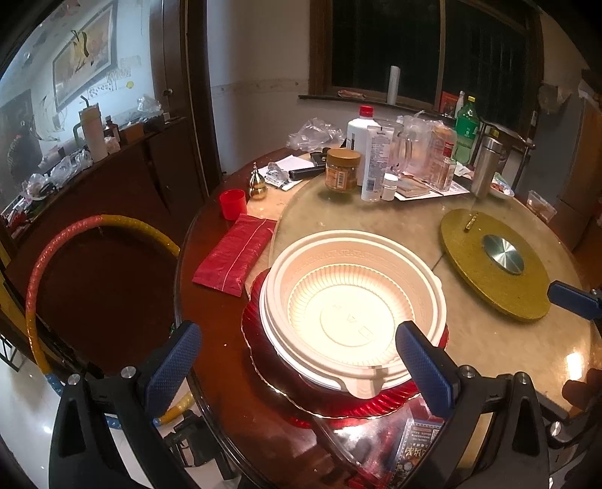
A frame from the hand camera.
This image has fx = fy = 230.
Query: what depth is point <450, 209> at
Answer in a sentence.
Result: It's about 491 mm away.
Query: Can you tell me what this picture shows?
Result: An open gripper faces a round table with pale plastic bowls stacked on a red dish, surrounded by bottles, a jar, a cup and other household clutter.
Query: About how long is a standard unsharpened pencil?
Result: A standard unsharpened pencil is about 19 centimetres long.
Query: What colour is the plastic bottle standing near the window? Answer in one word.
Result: Green
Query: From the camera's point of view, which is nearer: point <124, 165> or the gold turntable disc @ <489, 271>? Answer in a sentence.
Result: It looks like the gold turntable disc @ <489, 271> is nearer.
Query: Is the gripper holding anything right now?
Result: No, its jaws are open and do not appear to be holding anything.
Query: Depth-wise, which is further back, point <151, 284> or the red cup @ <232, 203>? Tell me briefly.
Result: Point <151, 284>, by depth.
